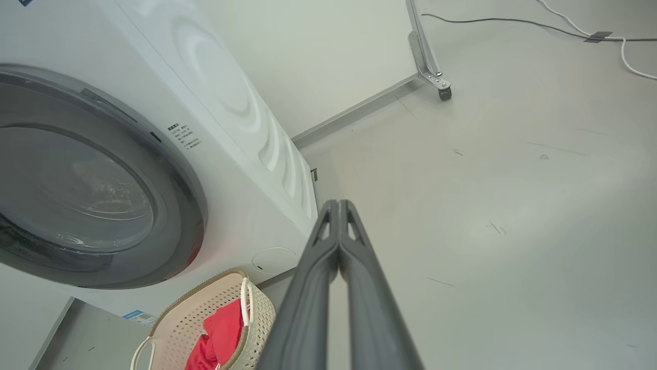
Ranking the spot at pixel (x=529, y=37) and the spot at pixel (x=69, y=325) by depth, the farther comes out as the spot at pixel (x=69, y=325).
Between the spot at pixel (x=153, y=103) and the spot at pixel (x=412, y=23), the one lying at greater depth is the spot at pixel (x=412, y=23).
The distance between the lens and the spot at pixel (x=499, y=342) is 37.0 cm.
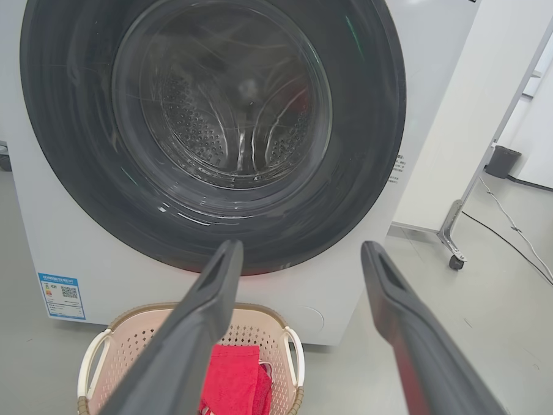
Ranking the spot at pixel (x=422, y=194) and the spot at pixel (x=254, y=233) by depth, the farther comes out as the spot at pixel (x=422, y=194).
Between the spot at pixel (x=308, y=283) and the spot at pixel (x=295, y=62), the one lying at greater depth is the spot at pixel (x=308, y=283).
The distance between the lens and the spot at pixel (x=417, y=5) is 35.7 cm.
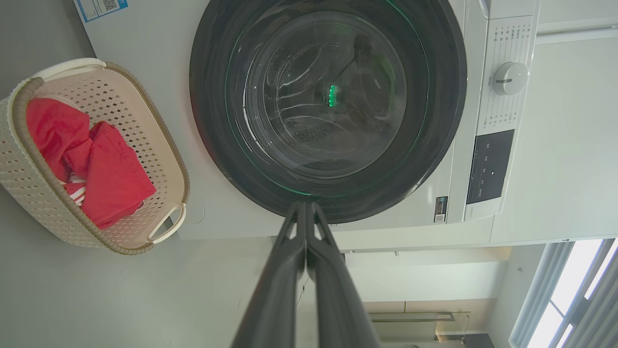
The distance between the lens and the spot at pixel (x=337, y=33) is 40.6 cm.
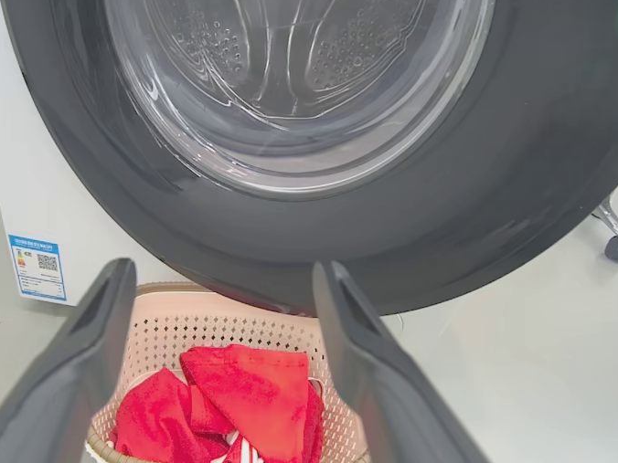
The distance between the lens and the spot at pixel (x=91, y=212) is 49.2 cm.
